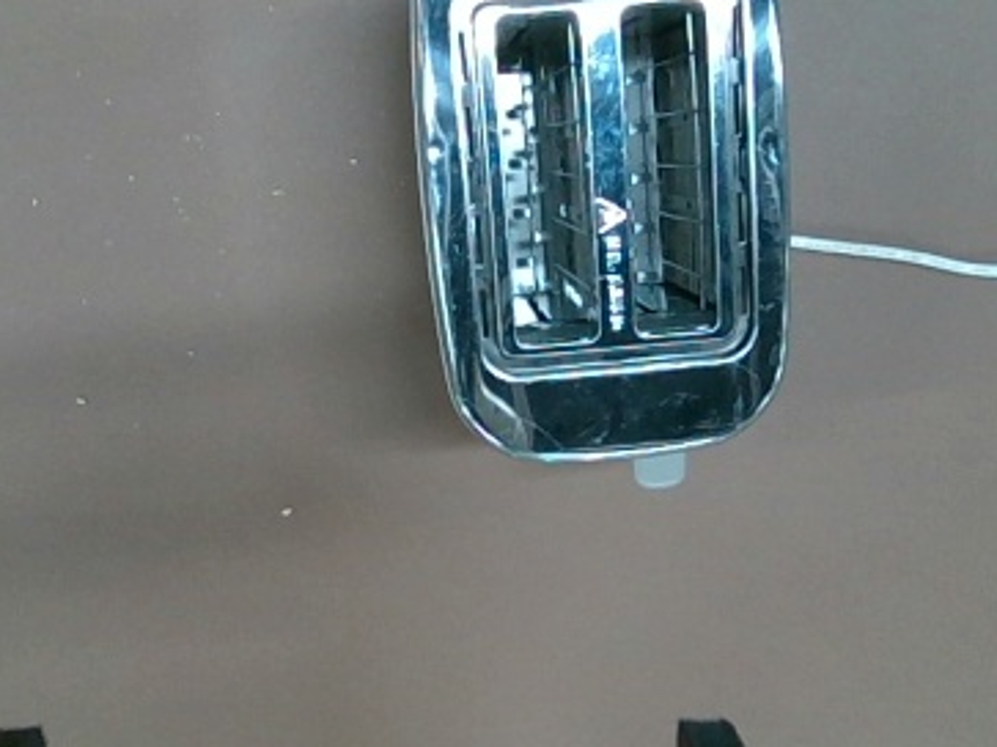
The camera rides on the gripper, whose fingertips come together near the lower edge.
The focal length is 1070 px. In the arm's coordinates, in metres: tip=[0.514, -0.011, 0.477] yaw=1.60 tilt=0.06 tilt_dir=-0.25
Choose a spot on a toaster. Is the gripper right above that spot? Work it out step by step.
Toaster: at (608, 157)
Going straight down, the gripper lands at: (422, 318)
Gap right in the image ≈ 0.084 m
Gap up in the image ≈ 0.091 m
Image right, in the arm's axes = (cos(yaw), sin(yaw)) = (cos(1.60), sin(1.60)) = (-0.029, 1.000)
Image up, in the arm's axes = (-sin(yaw), cos(yaw)) = (-1.000, -0.029)
Move = gap right * image right + gap up * image up = 0.084 * (-0.029, 1.000) + 0.091 * (-1.000, -0.029) = (-0.093, 0.081) m
Goal = tip + move = (0.514, -0.011) + (-0.093, 0.081) = (0.421, 0.070) m
Distance to move = sqrt((-0.093)^2 + 0.081^2) = 0.123 m
Lined up (within 0.02 m)? 0.123 >= 0.02, so no
